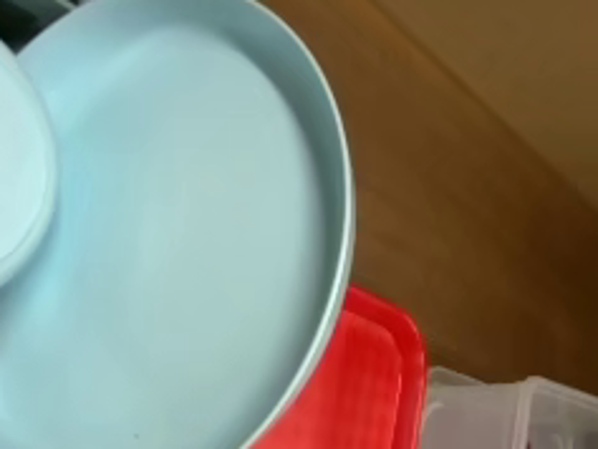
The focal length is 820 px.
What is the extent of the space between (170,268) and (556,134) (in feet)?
1.74

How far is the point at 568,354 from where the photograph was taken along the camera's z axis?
80.3cm

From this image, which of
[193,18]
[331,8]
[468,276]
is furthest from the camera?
[468,276]

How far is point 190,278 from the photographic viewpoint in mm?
287

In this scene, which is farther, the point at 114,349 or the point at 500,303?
the point at 500,303

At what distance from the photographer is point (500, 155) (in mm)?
724

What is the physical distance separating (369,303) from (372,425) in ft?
0.28

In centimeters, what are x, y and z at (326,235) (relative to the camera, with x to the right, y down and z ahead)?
(0.9, 0.4, 26.1)

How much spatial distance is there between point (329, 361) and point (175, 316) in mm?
258

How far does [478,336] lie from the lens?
673 millimetres

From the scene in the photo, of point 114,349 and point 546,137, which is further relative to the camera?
point 546,137

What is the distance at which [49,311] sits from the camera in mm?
312

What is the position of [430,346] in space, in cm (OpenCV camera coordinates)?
(10.2, 9.4, 62.0)

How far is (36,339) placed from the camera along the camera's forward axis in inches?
12.22

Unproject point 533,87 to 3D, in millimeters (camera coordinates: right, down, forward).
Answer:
(194, -114, 669)

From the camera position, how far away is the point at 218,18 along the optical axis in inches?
11.75

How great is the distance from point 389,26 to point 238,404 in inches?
16.40

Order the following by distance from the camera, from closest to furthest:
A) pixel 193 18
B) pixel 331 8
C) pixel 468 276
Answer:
pixel 193 18
pixel 331 8
pixel 468 276

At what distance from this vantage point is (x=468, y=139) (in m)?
0.68

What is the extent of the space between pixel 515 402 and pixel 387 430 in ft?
0.31

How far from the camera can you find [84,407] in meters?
0.29

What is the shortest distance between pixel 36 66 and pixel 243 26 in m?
0.09

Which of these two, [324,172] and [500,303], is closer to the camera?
[324,172]
